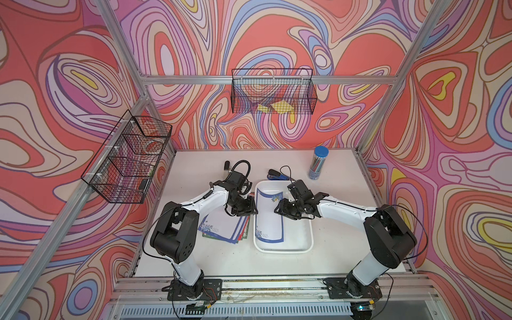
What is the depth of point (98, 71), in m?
0.686
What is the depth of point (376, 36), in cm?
80.1
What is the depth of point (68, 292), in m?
0.571
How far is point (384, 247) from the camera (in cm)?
45.5
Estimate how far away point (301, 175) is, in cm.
109.7
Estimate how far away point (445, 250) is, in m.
0.693
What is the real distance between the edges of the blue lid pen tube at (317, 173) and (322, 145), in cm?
15.3
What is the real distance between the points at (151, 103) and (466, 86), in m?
1.254
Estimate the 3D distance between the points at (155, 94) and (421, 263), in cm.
142.1
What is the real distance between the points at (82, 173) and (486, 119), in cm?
120.6
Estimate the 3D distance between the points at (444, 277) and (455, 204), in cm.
27.5
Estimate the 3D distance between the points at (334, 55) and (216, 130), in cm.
70.8
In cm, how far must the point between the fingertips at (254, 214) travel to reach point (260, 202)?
10.5
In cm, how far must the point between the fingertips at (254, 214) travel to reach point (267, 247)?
15.7
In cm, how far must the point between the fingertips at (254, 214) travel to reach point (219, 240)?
19.3
